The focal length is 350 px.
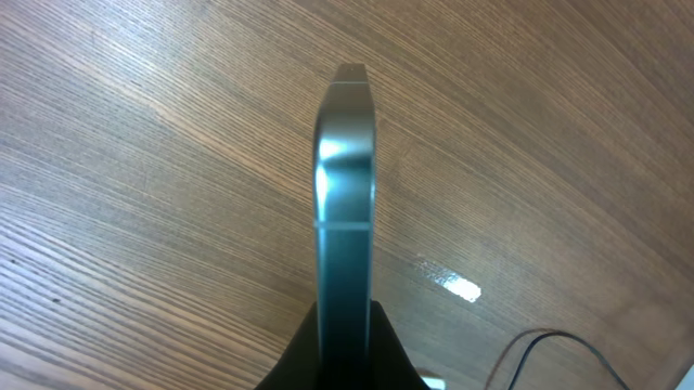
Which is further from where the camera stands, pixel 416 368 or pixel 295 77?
pixel 416 368

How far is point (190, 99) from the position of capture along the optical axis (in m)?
0.281

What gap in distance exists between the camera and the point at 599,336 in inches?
16.27

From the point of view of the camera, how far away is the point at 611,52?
35.1 cm

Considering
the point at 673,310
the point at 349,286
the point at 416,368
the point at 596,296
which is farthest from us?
the point at 673,310

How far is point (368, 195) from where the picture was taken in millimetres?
56

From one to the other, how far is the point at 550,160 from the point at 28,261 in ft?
1.567

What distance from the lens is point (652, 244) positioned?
40.6cm

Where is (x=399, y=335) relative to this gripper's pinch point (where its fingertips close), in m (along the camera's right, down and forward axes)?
(0.054, 0.109, 0.262)

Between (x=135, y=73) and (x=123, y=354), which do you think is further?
(x=123, y=354)

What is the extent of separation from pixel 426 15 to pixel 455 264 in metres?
0.238

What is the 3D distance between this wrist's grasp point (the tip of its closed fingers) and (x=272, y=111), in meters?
0.235

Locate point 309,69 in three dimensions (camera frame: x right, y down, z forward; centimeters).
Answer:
(-3.2, -10.6, 29.6)

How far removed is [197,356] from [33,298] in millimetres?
139

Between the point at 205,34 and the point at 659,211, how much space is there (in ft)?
1.673

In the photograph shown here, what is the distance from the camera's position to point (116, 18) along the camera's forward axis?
10.27 inches

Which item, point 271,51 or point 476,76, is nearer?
point 271,51

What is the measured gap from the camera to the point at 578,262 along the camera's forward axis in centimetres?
38.8

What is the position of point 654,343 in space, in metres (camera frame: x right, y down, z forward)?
(0.383, 0.185, 0.434)

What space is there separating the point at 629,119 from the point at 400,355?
1.430 feet

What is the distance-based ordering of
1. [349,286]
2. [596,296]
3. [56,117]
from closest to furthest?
[349,286], [56,117], [596,296]

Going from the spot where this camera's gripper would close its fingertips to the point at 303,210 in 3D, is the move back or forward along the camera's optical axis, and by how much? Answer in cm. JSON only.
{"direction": "forward", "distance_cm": 22.0}

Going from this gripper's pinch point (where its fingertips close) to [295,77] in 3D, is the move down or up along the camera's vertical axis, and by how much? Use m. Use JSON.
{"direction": "up", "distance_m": 0.133}

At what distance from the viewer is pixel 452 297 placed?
36.2 centimetres

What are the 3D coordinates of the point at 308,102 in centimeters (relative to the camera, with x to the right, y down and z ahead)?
(-3.4, -8.0, 30.0)

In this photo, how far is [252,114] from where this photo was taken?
0.292 metres

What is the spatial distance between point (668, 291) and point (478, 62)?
0.376 m
